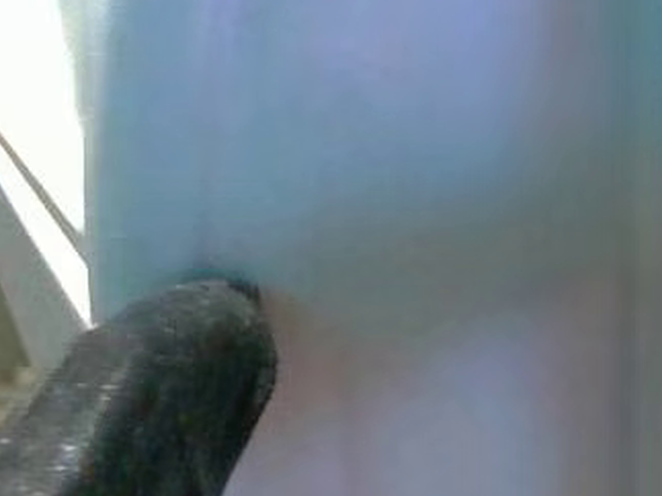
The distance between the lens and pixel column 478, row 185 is 10.0 centimetres.
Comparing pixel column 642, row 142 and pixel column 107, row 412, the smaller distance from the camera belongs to pixel column 107, row 412.
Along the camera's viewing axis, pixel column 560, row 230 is 10.2 centimetres out.
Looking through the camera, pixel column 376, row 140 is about 9.8 centimetres away.
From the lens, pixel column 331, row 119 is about 9.7 centimetres away.
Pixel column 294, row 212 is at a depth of 10.3 centimetres.
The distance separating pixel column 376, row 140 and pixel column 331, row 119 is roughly 0.6 centimetres.
